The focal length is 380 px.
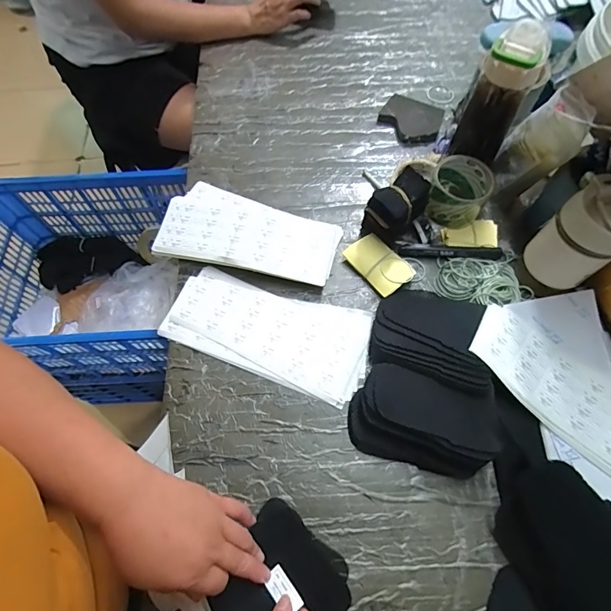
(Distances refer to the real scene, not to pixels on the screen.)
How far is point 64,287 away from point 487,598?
116.2 cm

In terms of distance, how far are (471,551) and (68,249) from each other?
111.2 cm

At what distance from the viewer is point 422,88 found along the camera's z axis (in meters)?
0.731

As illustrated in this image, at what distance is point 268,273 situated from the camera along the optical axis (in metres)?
0.541

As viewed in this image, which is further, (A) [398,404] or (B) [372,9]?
(B) [372,9]

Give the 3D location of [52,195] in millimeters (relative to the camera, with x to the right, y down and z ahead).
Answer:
(-602, -261, 910)

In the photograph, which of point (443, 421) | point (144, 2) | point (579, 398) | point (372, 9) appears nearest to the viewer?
point (443, 421)

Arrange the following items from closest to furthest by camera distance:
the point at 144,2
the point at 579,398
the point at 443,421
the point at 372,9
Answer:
the point at 443,421, the point at 579,398, the point at 144,2, the point at 372,9

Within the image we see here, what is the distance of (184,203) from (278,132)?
0.229 meters

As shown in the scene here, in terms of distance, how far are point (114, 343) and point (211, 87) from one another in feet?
1.775

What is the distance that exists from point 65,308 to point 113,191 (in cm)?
36.7

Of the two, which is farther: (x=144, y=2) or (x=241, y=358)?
(x=144, y=2)

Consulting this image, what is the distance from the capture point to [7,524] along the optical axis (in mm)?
220

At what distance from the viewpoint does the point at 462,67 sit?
2.426 feet

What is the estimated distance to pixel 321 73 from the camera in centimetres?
75.1

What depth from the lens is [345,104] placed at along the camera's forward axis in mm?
708

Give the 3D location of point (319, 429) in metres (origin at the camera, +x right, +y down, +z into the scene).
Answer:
(0.017, 0.153, 0.473)

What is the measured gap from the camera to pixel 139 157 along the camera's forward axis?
39.50 inches

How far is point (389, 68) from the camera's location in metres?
0.752

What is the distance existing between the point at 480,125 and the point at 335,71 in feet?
1.093

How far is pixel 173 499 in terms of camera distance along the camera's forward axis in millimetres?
330

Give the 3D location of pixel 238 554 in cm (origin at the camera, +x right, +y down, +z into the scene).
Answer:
(-6.1, 22.6, 34.8)
